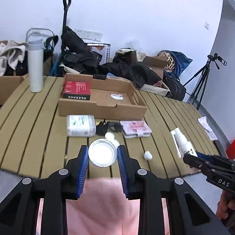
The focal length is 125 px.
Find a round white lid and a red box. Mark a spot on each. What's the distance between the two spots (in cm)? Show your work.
Round white lid: at (102, 155), depth: about 11.6 cm
Red box: at (76, 89), depth: about 48.1 cm
Gap across the image: about 17.9 cm
Depth gap = 48.1 - 11.6 = 36.5 cm
Distance = sqrt(gap across the image^2 + depth gap^2) = sqrt(17.9^2 + 36.5^2) = 40.7 cm
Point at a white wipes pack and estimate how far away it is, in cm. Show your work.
Pixel: (80, 125)
Edge pixels: (66, 126), (95, 126)
Size in the image = 95 - 66 = 29 px
Physical size: about 8.1 cm
Distance = focal length * physical size / size in the image = 125 * 8.1 / 29 = 34.9 cm
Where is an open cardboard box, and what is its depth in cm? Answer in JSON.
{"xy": [103, 107], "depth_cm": 39.5}
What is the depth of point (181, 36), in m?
0.91
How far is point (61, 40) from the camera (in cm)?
87.4
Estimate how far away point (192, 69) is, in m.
1.14
